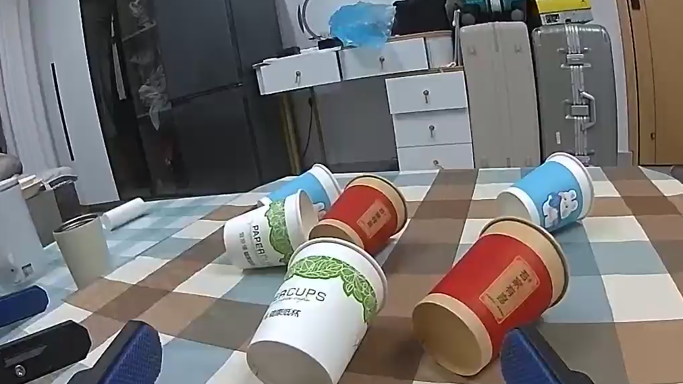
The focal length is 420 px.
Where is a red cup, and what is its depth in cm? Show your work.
Location: (366, 216)
Opposite edges: (336, 200), (389, 242)
Apparent size = √((389 − 336)² + (242 − 200)²) = 68 px
Real size ≈ 6.4 cm
Depth = focal length × real size / apparent size = 420 × 6.4 / 68 = 39.5 cm
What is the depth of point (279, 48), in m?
2.99
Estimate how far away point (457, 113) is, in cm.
218.8
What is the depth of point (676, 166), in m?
2.40
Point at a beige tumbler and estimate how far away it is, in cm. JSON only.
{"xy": [83, 250], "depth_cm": 57.6}
